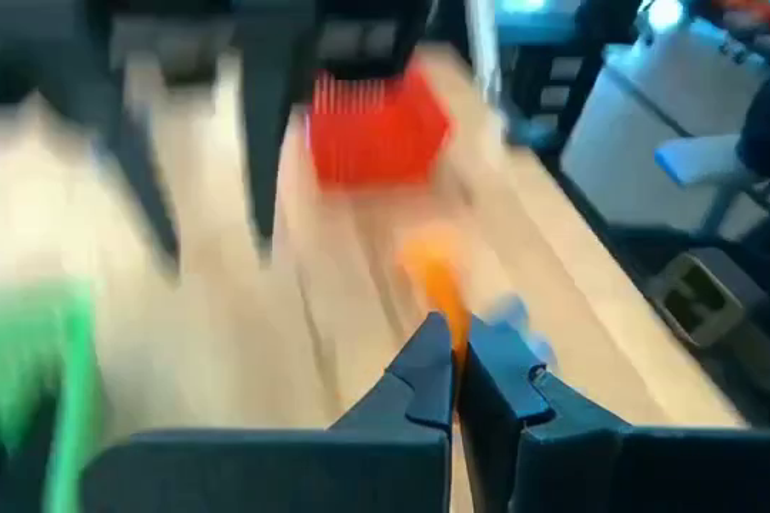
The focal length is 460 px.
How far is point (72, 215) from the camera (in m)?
0.31
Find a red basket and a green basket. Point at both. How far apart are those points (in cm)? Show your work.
Red basket: at (377, 120), depth: about 42.9 cm
Green basket: at (22, 355), depth: about 22.0 cm
Gap in the image plane: about 23.6 cm
Depth gap = 42.9 - 22.0 = 20.9 cm
Straight-line distance = sqrt(gap in the image plane^2 + depth gap^2) = sqrt(23.6^2 + 20.9^2) = 31.5 cm
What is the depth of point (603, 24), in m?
0.61
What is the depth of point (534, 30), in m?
0.57
